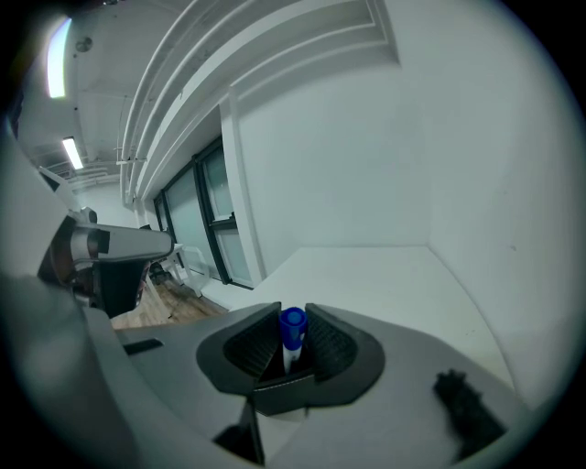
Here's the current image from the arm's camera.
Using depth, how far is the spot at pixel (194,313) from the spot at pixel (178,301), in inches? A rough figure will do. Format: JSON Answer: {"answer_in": 21}
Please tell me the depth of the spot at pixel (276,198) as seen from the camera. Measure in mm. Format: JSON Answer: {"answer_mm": 748}
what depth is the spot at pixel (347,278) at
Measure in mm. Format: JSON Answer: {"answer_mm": 412}
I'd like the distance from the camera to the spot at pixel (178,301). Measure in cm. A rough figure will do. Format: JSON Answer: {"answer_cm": 157}
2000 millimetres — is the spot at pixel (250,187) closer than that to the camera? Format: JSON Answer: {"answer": true}
